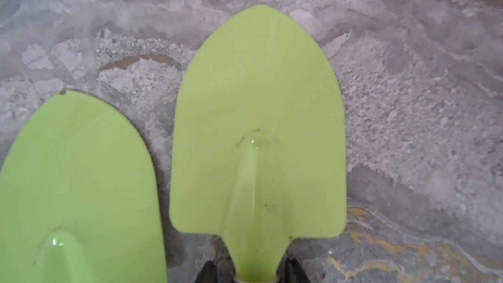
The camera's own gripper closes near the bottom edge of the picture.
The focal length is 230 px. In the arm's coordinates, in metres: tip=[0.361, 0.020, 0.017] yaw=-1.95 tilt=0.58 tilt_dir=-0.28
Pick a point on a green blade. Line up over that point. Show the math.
Green blade: at (78, 246)
Spot straight below the gripper: (255, 274)
Gap right in the picture ~ -0.071 m
Gap up in the picture ~ 0.010 m
Picture right, in the arm's axes = (cos(yaw), sin(yaw)) = (cos(-1.95), sin(-1.95)) = (-0.370, -0.929)
Picture up, in the arm's axes = (-sin(yaw), cos(yaw)) = (0.929, -0.370)
Move = gap right * picture right + gap up * picture up = -0.071 * (-0.370, -0.929) + 0.010 * (0.929, -0.370) = (0.036, 0.062) m
Target = tip + move = (0.361, 0.020) + (0.036, 0.062) = (0.397, 0.082) m
Length of the move = sqrt(0.036**2 + 0.062**2) = 0.072 m
Lined up already (within 0.02 m)? 0.072 >= 0.02, so no
